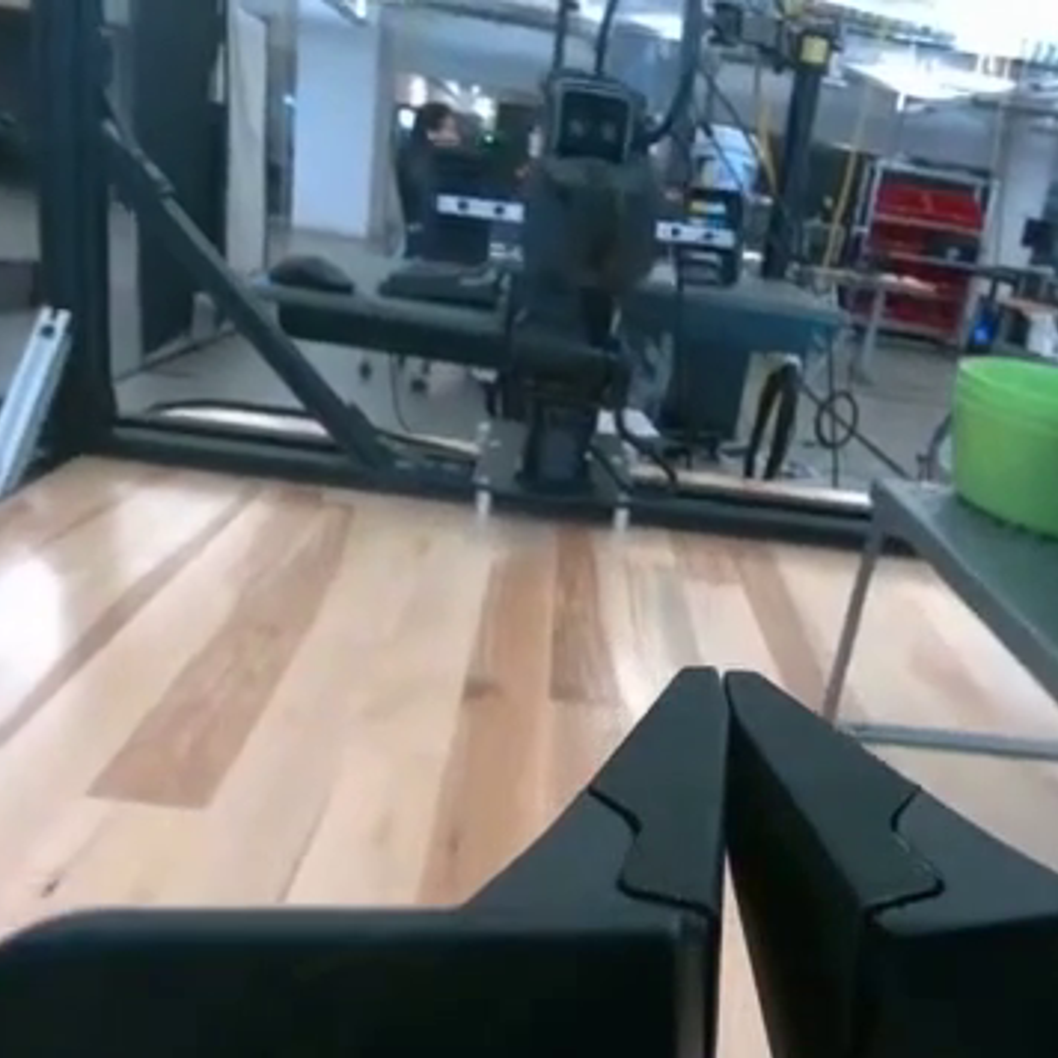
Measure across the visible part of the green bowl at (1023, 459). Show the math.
Physical size ≈ 4.4 cm
Opposite edges: (1012, 522), (1036, 420)
Size in pixels = √((1036 - 1012)² + (522 - 420)²) = 105 px
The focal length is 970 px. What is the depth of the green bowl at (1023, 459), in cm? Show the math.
Depth = focal length × physical size / size in pixels = 970 × 4.4 / 105 = 40.6 cm
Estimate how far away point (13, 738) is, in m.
0.39
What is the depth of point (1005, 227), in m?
3.97
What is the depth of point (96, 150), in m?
0.64
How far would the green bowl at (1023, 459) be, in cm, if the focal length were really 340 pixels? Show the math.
Depth = focal length × physical size / size in pixels = 340 × 4.4 / 105 = 14.2 cm
